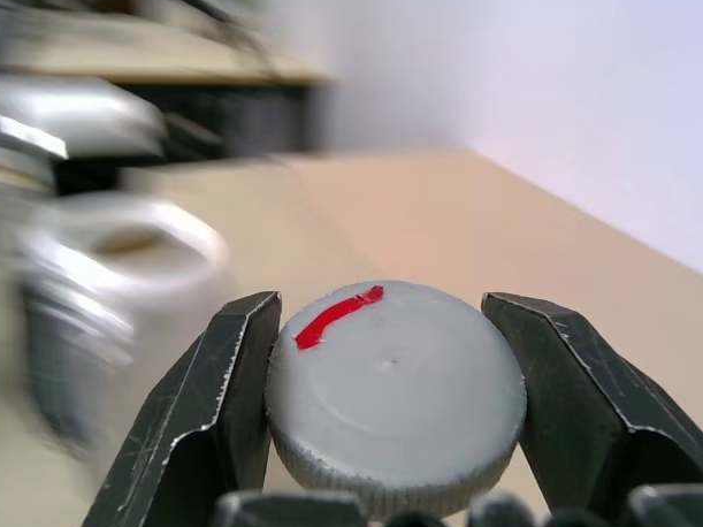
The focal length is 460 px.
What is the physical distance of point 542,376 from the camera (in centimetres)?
7.5

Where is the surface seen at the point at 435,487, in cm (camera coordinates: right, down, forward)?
(1.2, 3.3, 6.5)

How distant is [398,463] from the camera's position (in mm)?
67

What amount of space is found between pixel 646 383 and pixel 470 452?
2.7 cm

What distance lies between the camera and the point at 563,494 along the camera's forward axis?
6.7cm

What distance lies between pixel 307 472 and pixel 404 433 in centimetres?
1.6

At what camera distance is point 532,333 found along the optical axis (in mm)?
79

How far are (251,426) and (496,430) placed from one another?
0.129 feet

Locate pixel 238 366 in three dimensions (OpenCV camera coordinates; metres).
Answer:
(-0.017, 0.015, 0.067)

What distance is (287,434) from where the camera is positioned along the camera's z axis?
7.1 centimetres

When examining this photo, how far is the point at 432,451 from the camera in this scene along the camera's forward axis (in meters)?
0.069

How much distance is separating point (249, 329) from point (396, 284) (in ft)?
0.116

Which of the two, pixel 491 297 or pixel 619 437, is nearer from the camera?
pixel 619 437

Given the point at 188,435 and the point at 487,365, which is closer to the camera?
the point at 188,435

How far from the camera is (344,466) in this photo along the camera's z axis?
0.218 feet

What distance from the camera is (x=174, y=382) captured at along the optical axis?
0.064 m

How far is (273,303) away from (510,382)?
47 millimetres

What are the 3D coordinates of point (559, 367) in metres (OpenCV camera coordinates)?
(0.033, 0.016, 0.070)

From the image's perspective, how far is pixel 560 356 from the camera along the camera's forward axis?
6.9 centimetres

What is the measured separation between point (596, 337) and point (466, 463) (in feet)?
0.093
